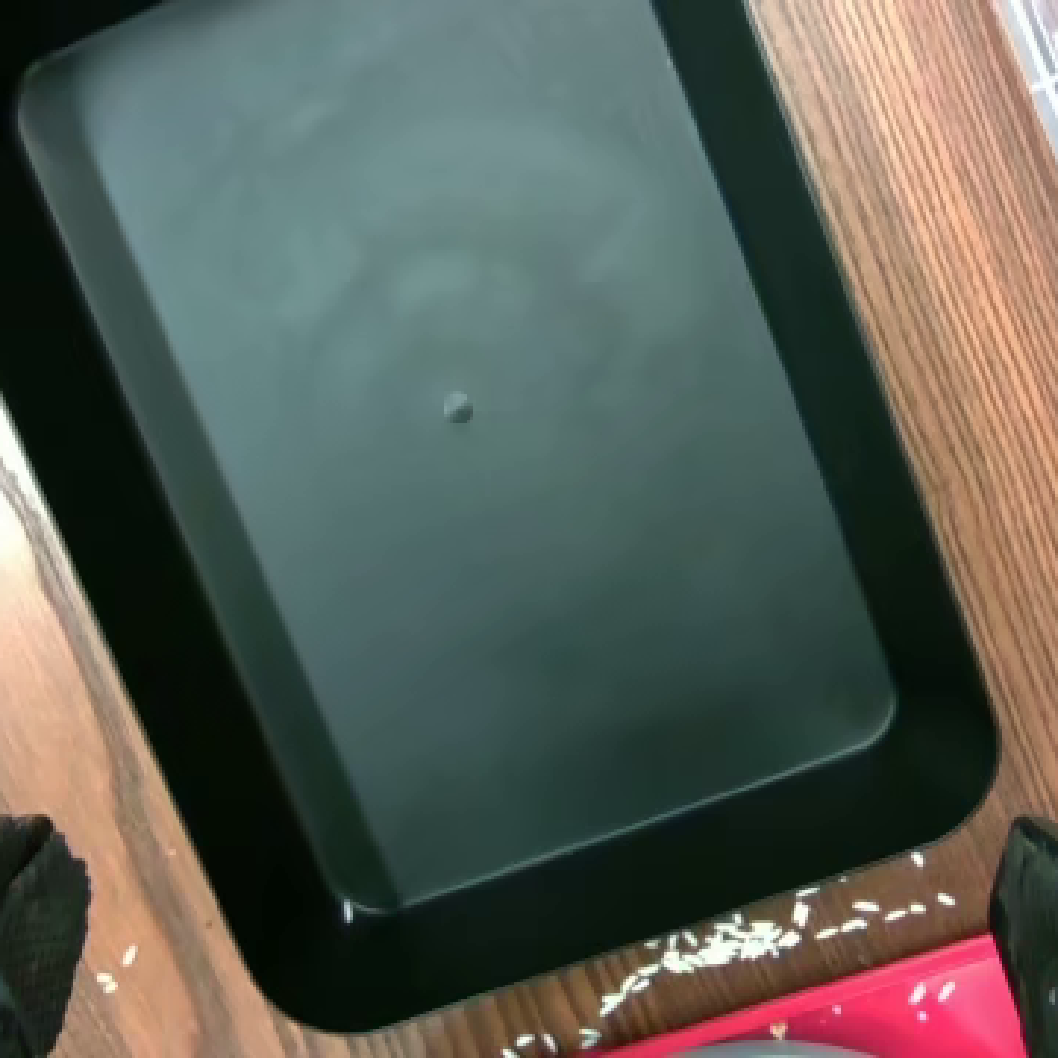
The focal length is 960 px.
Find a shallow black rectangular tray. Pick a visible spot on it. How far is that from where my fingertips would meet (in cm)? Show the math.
Where the fingertips would meet: at (531, 868), depth: about 9.5 cm
Shallow black rectangular tray: at (392, 254), depth: about 25.2 cm
Ahead = object depth - fingertip depth = 25.2 - 9.5 = 15.7 cm
Right of the fingertips: about -3.8 cm
Down from the fingertips: about -10.7 cm
Straight-line distance = sqrt(ahead^2 + right^2 + down^2) = sqrt(15.7^2 + (-3.8)^2 + (-10.7)^2) = 19.4 cm
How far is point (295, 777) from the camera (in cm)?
26.8
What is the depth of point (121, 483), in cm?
24.9
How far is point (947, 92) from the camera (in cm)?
24.3
